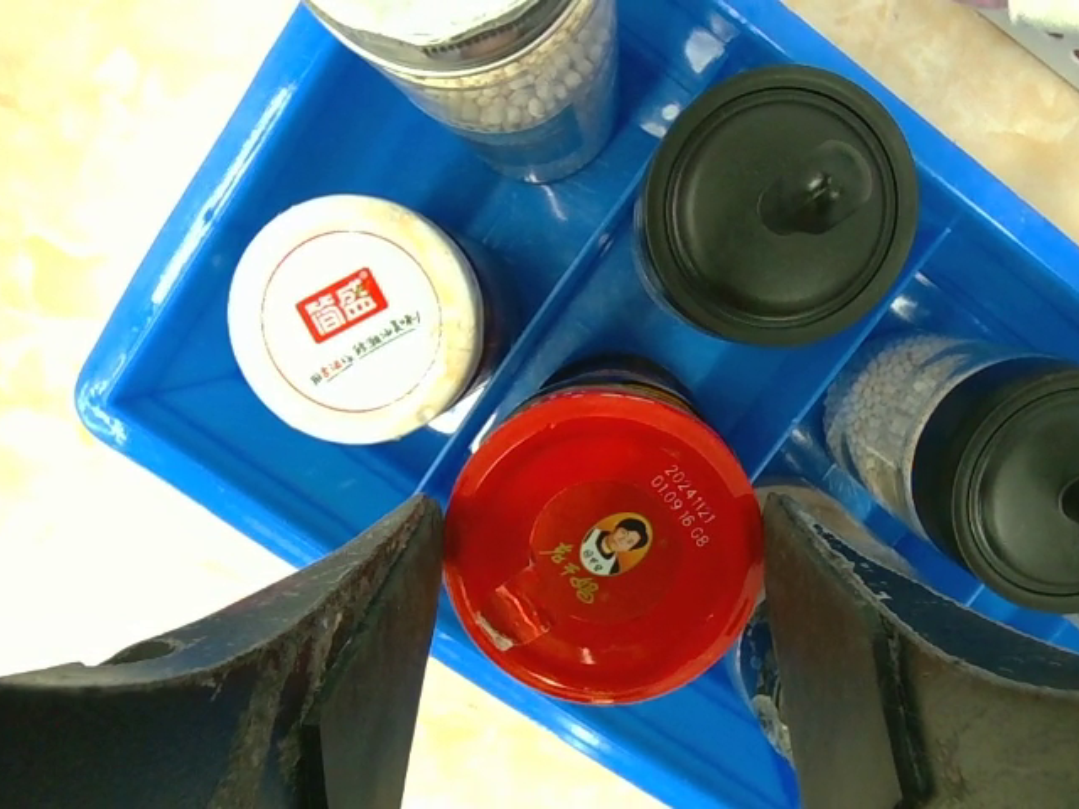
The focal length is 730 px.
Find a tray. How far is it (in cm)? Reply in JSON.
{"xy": [324, 133], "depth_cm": 20.5}
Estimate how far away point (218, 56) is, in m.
0.26
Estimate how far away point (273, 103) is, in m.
0.19
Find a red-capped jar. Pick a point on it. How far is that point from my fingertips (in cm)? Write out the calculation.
Where the fingertips would meet: pixel (606, 510), depth ≈ 14.9 cm
Red-capped jar: pixel (602, 514), depth ≈ 14.2 cm
Ahead = object depth - fingertip depth = 14.2 - 14.9 = -0.7 cm
Right of the fingertips ≈ -0.1 cm
Down from the fingertips ≈ 0.0 cm
Distance = √(ahead² + right² + down²) = √((-0.7)² + (-0.1)² + 0.0²) = 0.7 cm
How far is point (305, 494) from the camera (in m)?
0.22
